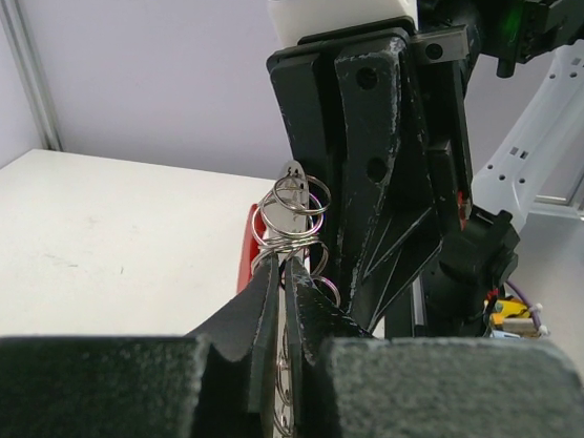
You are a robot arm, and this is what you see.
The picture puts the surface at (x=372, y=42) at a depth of 14.9 centimeters.
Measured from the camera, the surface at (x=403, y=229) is 18.0 centimeters away.
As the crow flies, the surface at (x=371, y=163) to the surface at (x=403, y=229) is 3.7 centimeters.
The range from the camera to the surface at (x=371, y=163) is 16.1 centimeters.
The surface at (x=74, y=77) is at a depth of 76.8 centimeters.
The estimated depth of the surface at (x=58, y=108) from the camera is 81.1 centimeters.
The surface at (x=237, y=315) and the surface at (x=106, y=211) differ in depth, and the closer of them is the surface at (x=237, y=315).
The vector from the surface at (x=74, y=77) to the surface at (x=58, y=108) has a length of 8.5 centimeters.
